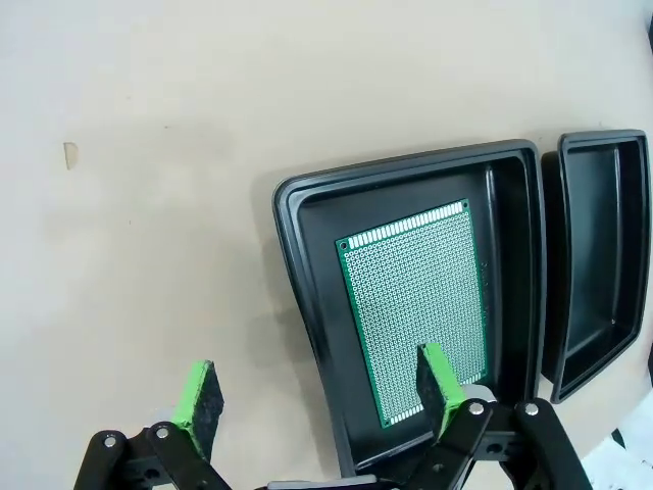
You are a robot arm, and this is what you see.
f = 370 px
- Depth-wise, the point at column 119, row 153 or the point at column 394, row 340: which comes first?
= point at column 119, row 153
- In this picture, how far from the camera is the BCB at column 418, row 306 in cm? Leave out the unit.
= 19.3
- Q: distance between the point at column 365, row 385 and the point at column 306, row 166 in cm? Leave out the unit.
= 11.9
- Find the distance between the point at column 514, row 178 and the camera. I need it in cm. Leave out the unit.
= 17.7
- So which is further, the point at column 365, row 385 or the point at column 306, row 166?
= point at column 365, row 385
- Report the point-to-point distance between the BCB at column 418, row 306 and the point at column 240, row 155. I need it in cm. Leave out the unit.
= 12.0
